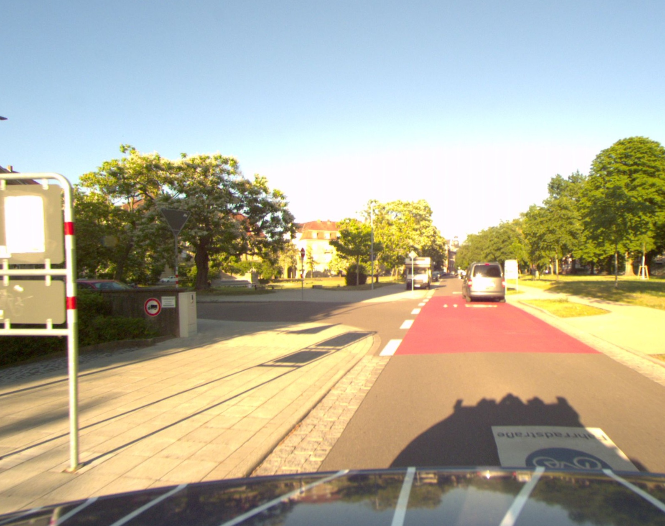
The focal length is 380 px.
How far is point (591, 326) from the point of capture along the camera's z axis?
9.16 metres

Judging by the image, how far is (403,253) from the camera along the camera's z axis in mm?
50582

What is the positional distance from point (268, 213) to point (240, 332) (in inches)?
848

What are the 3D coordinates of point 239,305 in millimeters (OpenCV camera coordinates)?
(-4607, 2253, 21488)

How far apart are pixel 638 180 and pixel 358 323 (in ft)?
164

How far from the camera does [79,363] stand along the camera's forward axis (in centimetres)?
825

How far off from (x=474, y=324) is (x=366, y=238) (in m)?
22.2

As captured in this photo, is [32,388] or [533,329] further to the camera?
[533,329]

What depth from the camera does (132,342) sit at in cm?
885

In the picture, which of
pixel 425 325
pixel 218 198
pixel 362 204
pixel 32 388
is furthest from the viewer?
pixel 362 204

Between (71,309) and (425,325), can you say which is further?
(425,325)

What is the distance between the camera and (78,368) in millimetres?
7623

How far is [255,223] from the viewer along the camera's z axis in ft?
97.4

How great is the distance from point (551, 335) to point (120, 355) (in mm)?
9425

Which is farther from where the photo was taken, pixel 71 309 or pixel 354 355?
pixel 354 355

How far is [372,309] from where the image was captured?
1562 centimetres

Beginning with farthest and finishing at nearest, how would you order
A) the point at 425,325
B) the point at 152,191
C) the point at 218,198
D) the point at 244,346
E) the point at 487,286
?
the point at 152,191 > the point at 218,198 > the point at 487,286 > the point at 425,325 > the point at 244,346

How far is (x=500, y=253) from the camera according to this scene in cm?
5521

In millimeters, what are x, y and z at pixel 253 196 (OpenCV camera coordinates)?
(-5057, -4537, 27987)

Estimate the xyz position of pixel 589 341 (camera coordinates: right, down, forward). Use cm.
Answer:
(580, 176, 756)

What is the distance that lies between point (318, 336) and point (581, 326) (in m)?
7.22

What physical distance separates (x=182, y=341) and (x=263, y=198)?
66.6ft

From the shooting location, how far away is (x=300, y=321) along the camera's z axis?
13462 millimetres
